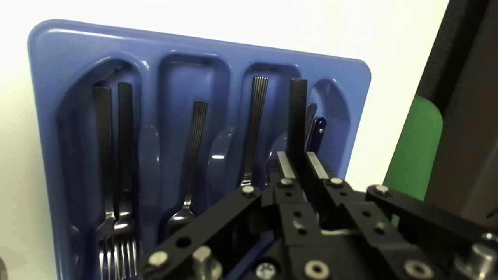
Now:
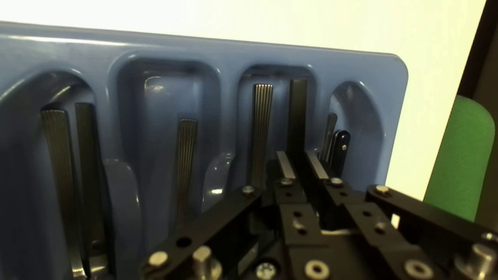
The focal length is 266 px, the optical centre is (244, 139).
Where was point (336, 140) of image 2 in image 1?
[315, 125]
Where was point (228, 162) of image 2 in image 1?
[230, 134]
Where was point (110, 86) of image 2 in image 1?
[153, 73]
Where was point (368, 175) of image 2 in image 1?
[338, 155]
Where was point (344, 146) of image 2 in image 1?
[320, 130]
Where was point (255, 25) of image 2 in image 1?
[257, 30]
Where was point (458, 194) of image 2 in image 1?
[411, 176]
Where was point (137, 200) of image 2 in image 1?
[157, 159]
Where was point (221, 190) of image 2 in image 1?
[223, 156]
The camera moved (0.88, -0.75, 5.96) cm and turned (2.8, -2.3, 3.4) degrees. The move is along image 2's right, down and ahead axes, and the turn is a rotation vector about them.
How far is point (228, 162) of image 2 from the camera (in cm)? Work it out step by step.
In image 1: (230, 134)
Lens distortion: small
Without the rotation = (230, 134) rotated by (-2.8, 2.3, -3.4) degrees = (241, 148)
Shift in y = 148 - 162 = -14 px
Pixels from centre = 148 - 139 = 9 px
Depth = (focal length * move down - pixels from centre * move ahead) / shift = (266 * (-0.75) - 9 * 5.96) / (-14) = (-199.5 - 53.64) / (-14) = -253.14 / (-14) = 18.1 cm
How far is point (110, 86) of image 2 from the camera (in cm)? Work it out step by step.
In image 1: (153, 73)
Lens distortion: small
Without the rotation = (153, 73) rotated by (-2.8, 2.3, -3.4) degrees = (162, 92)
Shift in x = 162 - 110 = 52 px
Pixels from centre = 162 - 244 = -82 px
Depth = (focal length * move right - pixels from centre * move ahead) / shift = (266 * 0.88 - (-82) * 5.96) / 52 = (234.08 - (-488.72)) / 52 = 722.8 / 52 = 13.9 cm
